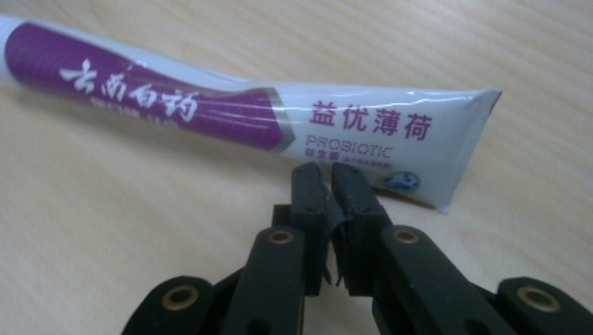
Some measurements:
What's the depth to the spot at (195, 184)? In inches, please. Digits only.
5.1
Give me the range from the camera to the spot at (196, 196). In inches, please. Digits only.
5.0
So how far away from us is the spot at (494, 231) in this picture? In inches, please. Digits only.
4.7
